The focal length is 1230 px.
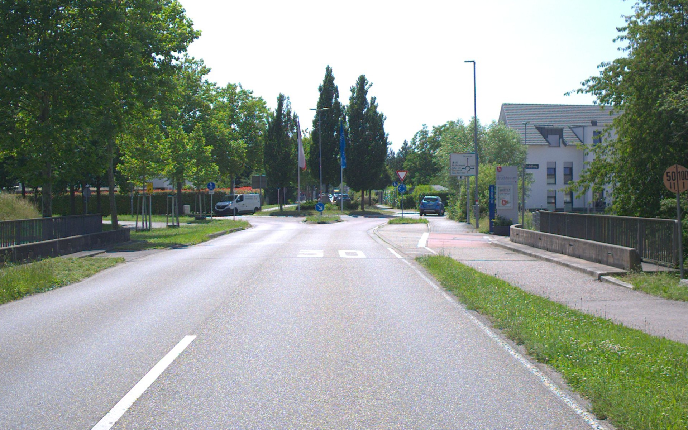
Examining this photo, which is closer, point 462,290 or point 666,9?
point 462,290

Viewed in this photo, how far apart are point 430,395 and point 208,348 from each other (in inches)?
125

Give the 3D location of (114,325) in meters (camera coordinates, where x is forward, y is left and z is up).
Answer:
(13.75, 2.54, -1.27)

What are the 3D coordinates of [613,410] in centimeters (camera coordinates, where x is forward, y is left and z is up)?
(812, -180, -131)

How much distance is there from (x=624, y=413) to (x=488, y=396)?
127cm

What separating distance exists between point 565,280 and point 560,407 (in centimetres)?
1380

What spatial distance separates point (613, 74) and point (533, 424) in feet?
96.3

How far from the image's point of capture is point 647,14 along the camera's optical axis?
37136mm

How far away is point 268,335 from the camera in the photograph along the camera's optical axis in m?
12.8

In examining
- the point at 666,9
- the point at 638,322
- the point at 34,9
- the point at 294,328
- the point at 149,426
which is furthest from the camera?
the point at 34,9

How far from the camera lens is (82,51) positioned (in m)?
38.8

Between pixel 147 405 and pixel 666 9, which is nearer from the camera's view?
pixel 147 405

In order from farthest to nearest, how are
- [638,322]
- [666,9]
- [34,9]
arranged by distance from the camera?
[34,9]
[666,9]
[638,322]

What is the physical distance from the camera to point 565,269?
2484 cm

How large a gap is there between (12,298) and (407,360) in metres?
8.35

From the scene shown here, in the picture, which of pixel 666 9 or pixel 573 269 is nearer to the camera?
pixel 573 269

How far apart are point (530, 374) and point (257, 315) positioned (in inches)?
211

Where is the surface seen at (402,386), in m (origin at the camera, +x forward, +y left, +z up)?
(9.50, -0.47, -1.35)

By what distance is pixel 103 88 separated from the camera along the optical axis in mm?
45098

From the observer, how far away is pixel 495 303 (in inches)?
638

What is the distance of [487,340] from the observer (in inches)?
494

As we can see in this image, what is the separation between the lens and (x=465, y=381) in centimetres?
966

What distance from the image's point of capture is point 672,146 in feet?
113
